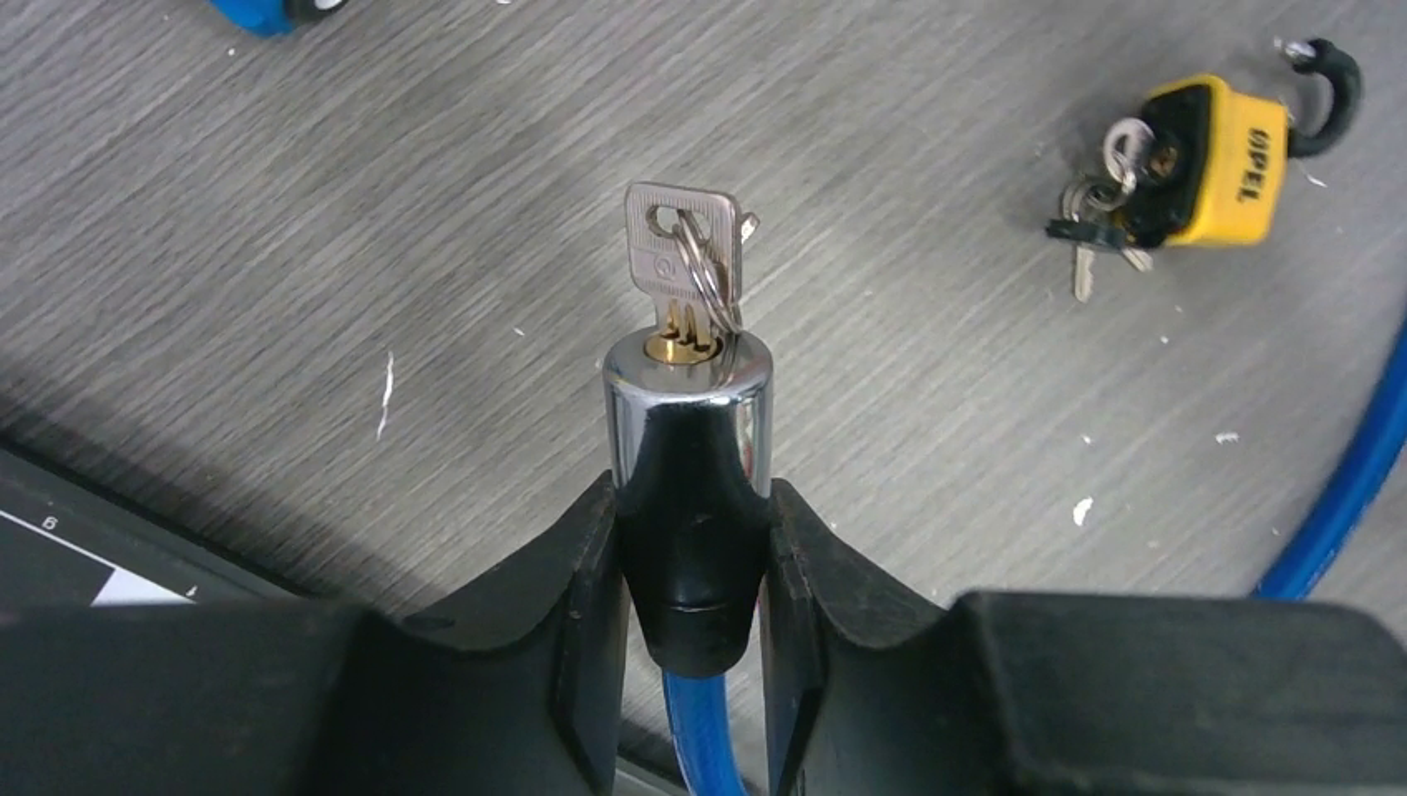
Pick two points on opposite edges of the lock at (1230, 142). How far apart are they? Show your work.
Actual size ≈ 4.8 cm
Edges: (1159, 88), (1283, 183)
Size in pixels = sqrt((1283 - 1159)^2 + (183 - 88)^2) = 156 px
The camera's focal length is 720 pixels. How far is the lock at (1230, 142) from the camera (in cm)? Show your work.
Distance from the camera = focal length * actual size / size in pixels = 720 * 4.8 / 156 = 22.2 cm
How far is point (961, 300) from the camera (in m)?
0.235
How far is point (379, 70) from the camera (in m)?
0.188
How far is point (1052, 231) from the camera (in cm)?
21.4
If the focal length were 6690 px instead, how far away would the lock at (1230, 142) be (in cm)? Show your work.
Distance from the camera = focal length * actual size / size in pixels = 6690 * 4.8 / 156 = 205.8 cm
